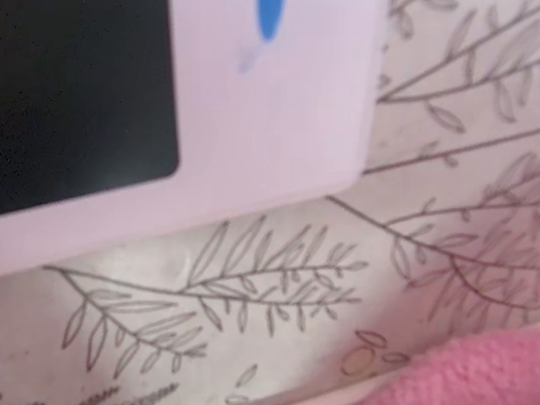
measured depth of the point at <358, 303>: 9.6 centimeters
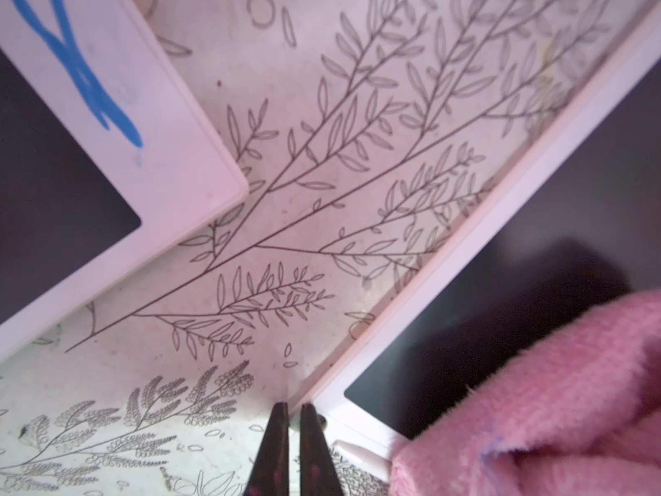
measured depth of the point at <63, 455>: 9.0 centimeters
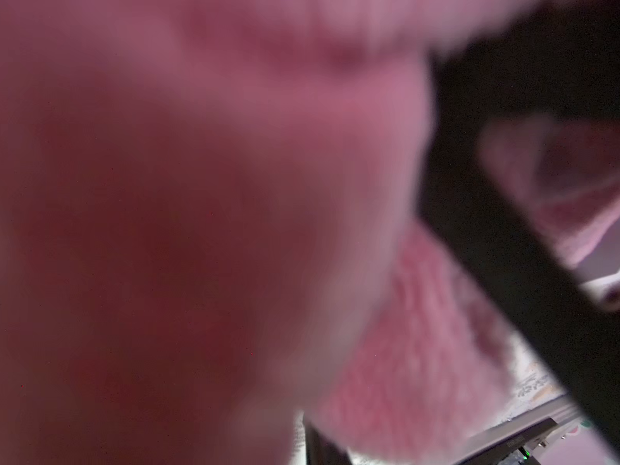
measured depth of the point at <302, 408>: 8.6 centimeters
